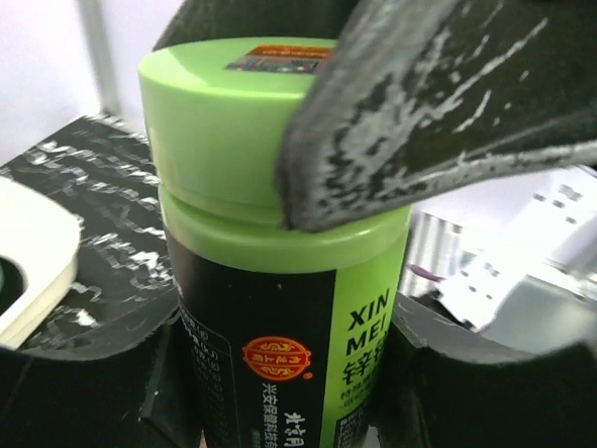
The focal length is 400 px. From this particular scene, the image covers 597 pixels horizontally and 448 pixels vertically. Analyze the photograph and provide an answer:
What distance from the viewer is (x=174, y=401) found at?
8.8cm

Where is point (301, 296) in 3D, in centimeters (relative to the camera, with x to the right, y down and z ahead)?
(0.0, 1.3, 6.8)

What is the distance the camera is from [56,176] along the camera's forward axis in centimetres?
70.8

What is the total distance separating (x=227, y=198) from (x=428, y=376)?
45 millimetres

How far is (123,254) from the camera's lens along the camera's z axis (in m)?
0.615

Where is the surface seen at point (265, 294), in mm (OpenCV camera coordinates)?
(-6, 12, 68)

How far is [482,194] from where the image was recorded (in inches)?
28.18

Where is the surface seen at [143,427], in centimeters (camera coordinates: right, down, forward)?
(-2.8, 3.7, 7.0)

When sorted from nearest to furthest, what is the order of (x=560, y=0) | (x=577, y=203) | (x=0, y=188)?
(x=560, y=0)
(x=577, y=203)
(x=0, y=188)

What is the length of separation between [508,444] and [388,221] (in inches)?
1.38

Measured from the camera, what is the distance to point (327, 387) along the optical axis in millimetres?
83

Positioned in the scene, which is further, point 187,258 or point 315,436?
point 315,436

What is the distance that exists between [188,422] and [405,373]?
5.8 centimetres

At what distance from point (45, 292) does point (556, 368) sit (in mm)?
567

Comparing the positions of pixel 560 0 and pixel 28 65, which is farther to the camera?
pixel 28 65

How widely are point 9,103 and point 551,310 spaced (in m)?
1.004

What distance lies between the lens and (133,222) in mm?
661

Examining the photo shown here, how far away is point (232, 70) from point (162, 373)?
0.060 m

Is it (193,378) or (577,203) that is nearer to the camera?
(193,378)

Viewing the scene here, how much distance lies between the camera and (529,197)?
683 millimetres

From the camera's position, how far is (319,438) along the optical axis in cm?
9.2

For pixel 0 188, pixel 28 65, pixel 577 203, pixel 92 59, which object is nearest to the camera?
pixel 577 203

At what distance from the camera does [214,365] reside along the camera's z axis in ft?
0.271
